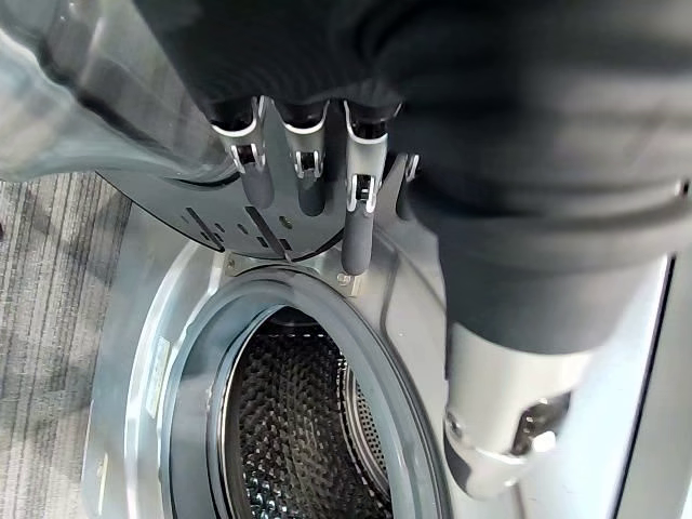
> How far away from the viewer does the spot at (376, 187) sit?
Along the camera's viewing axis, the spot at (376, 187) is 5.6 inches out.
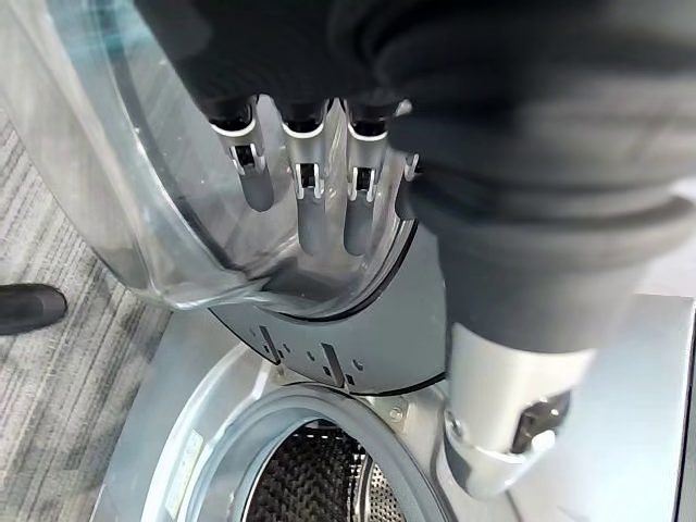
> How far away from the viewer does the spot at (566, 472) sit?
Along the camera's viewing axis, the spot at (566, 472) is 7.5 inches out.
